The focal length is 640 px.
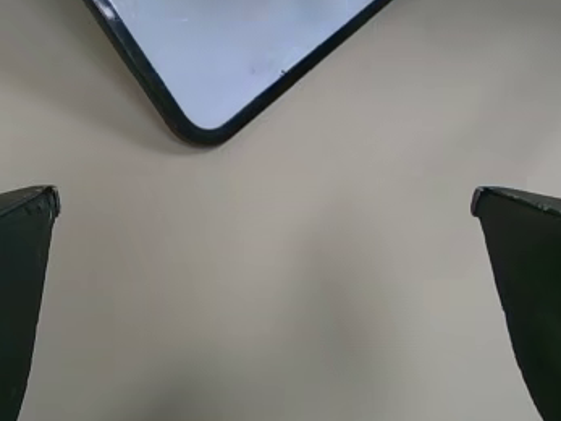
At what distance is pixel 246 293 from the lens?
15.6 cm

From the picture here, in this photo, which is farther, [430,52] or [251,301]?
[430,52]

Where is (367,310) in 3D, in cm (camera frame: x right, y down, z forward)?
(2.0, 2.3, 15.7)

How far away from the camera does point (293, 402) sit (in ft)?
0.461

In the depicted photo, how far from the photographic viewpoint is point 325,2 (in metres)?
0.212

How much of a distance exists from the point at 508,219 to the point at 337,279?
6.9cm

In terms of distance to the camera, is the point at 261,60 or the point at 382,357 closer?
the point at 382,357

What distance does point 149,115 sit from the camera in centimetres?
18.6

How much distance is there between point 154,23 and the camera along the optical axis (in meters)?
0.172

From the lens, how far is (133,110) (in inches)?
7.31

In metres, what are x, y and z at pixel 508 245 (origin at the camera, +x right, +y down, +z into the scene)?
(0.034, 0.005, 0.099)

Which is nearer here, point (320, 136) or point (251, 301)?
point (251, 301)

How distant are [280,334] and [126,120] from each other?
7.8 centimetres

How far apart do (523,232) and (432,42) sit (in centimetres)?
14.7

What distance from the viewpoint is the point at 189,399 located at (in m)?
0.133

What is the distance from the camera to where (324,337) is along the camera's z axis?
0.151 metres

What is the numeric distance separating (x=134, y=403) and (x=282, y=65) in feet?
0.371

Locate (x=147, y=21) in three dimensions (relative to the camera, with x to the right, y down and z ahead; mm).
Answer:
(-37, -52, 171)

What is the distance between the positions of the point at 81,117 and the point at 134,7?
0.119ft

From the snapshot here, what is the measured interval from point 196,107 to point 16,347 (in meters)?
0.108

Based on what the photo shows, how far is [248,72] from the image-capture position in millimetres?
189
